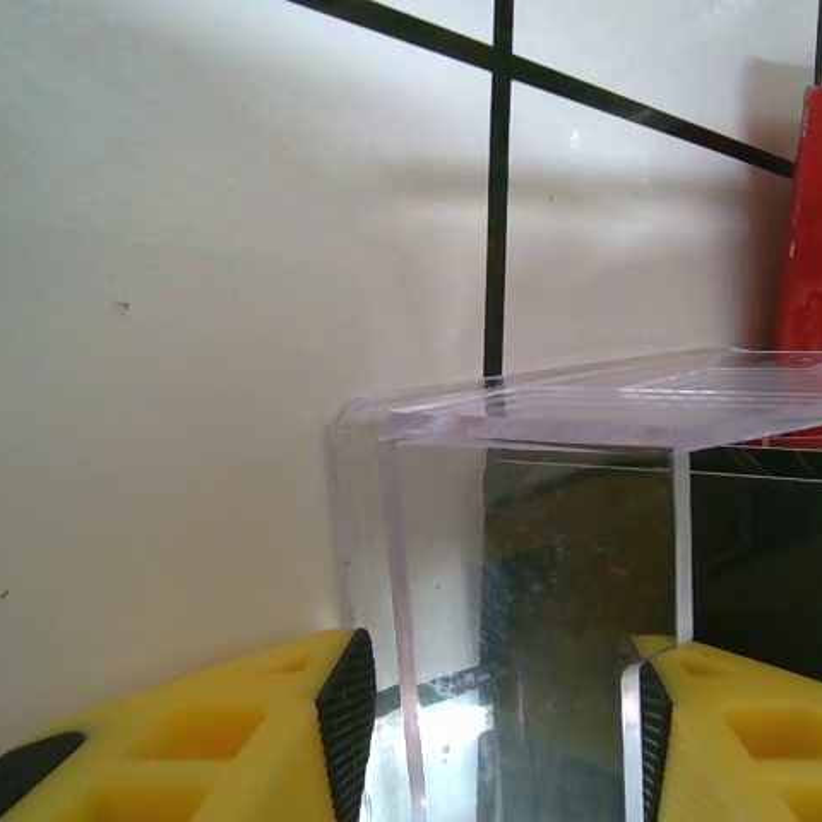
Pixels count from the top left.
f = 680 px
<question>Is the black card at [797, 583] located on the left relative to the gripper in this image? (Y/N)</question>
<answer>N</answer>
